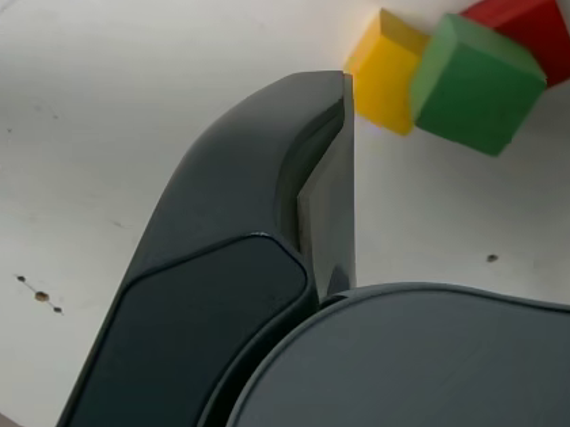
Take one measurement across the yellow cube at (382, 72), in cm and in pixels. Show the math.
Physical size ≈ 5.6 cm
Opposite edges: (373, 124), (394, 15)
Size in pixels = √((394 - 373)² + (124 - 15)²) = 111 px
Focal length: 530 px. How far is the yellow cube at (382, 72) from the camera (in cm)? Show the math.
Distance = focal length × physical size / size in pixels = 530 × 5.6 / 111 = 26.7 cm
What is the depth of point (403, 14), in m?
0.269
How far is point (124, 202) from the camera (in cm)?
34.6
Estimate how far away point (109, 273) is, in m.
0.379
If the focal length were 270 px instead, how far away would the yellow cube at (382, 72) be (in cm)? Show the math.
Distance = focal length × physical size / size in pixels = 270 × 5.6 / 111 = 13.6 cm
